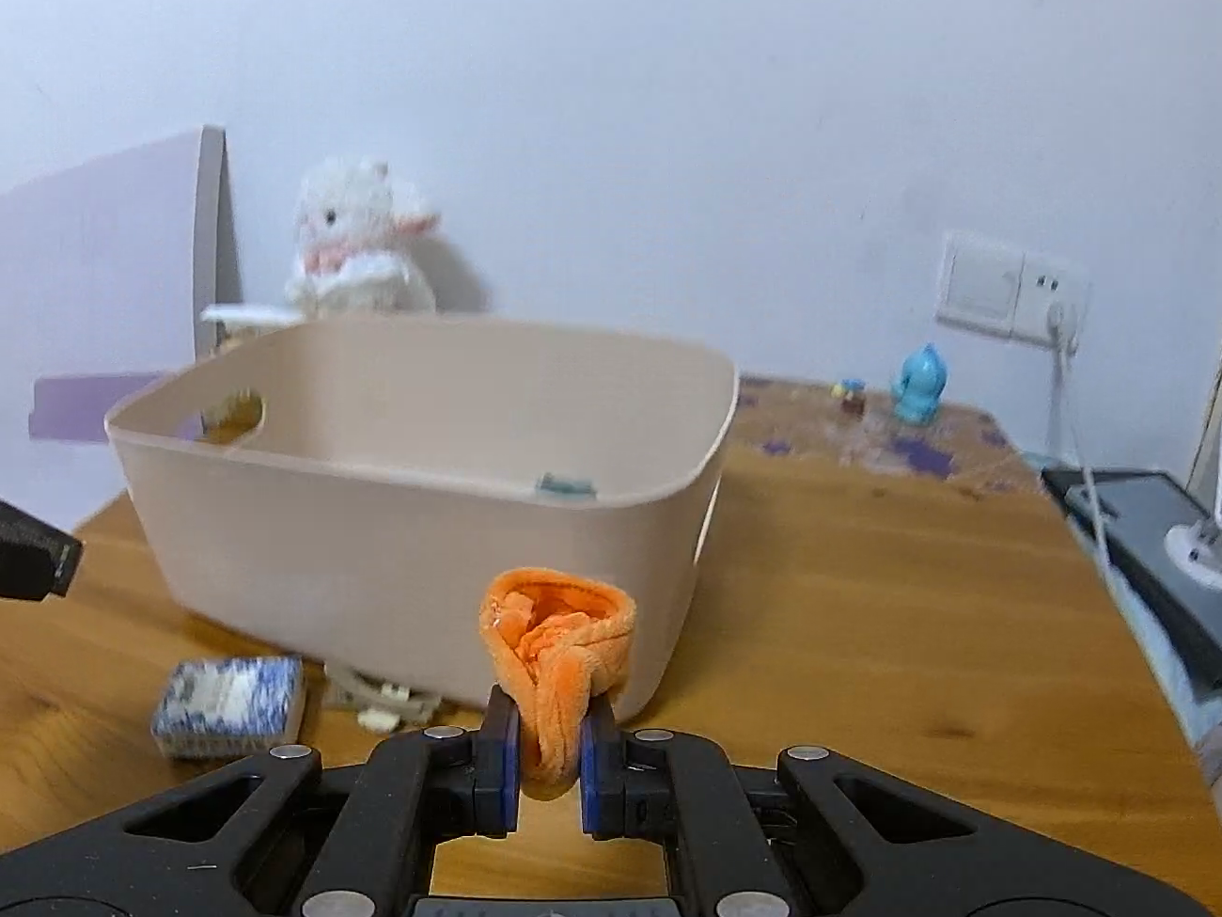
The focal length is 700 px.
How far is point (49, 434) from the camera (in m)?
0.81
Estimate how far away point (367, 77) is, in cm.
59.6
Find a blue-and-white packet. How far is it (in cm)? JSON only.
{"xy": [231, 706], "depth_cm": 26.9}
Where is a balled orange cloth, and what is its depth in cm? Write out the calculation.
Pixel: (560, 650)
Endpoints: (534, 798), (564, 573)
Size in the image = √((564 - 534)² + (798 - 573)²) = 227 px
True size ≈ 4.5 cm
Distance from the camera = focal length × true size / size in the image = 700 × 4.5 / 227 = 13.9 cm
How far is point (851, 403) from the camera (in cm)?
61.3
